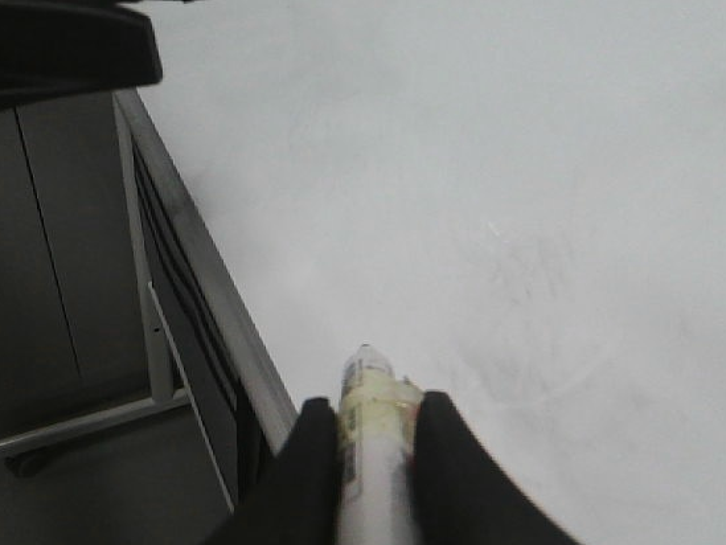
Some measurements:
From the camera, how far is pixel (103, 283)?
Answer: About 41.4 in
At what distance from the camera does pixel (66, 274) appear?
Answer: About 40.0 in
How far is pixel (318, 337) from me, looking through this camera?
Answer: About 12.7 in
